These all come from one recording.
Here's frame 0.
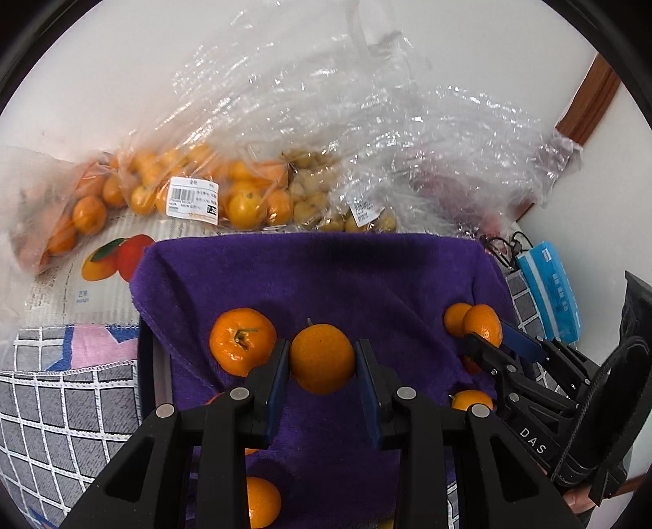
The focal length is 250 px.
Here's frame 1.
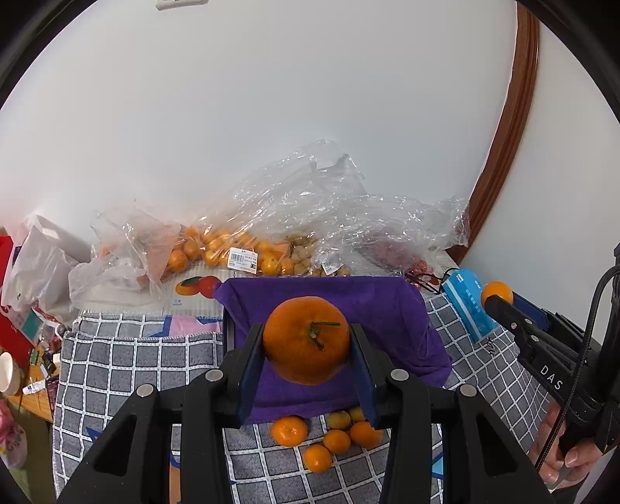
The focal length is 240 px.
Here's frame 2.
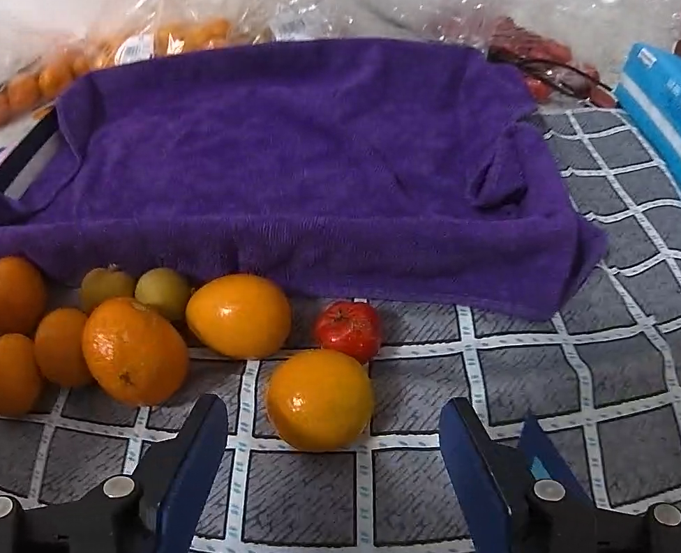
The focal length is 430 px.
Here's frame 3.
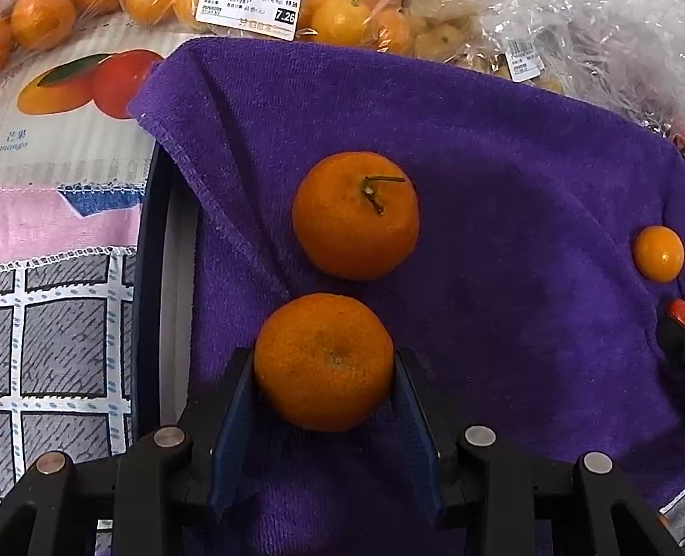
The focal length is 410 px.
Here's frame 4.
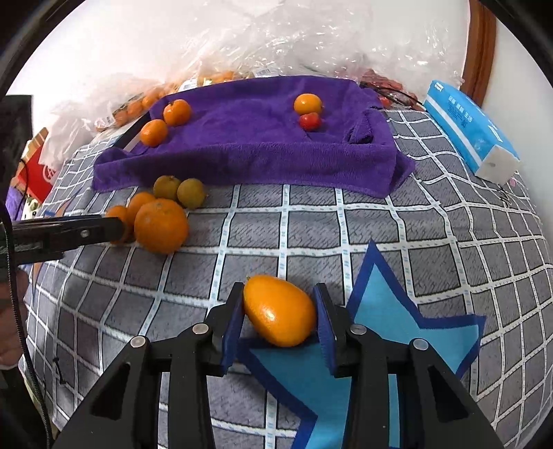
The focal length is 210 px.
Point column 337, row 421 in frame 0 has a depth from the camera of 6.1 inches.
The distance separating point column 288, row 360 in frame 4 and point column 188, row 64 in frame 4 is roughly 19.4 inches.
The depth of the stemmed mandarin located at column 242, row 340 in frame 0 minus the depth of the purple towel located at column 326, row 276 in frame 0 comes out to -2.8 inches.
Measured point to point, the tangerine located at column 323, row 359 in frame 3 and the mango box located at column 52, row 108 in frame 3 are 6.6 inches apart.
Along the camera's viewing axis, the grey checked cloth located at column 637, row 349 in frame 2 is 5.7 inches out.
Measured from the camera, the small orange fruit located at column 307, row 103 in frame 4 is 8.3 inches away.
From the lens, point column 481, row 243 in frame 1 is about 23.0 inches away.
